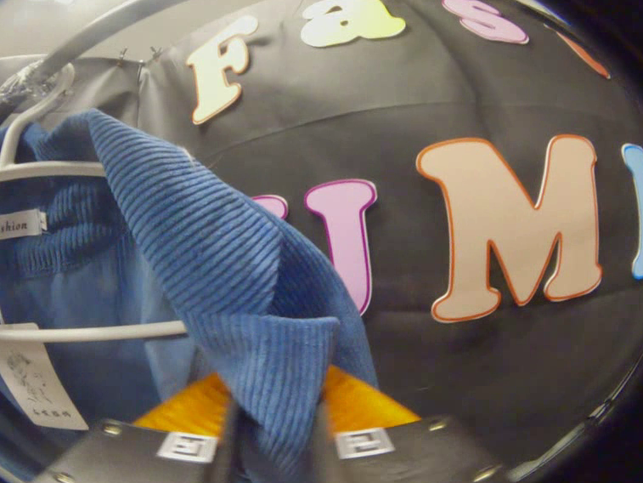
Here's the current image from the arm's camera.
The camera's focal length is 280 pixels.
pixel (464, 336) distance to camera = 372mm
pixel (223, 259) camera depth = 97mm
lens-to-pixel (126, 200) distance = 84mm
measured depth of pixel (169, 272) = 89mm
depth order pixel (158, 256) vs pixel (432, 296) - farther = Pixel (432, 296)
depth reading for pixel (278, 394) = 91mm
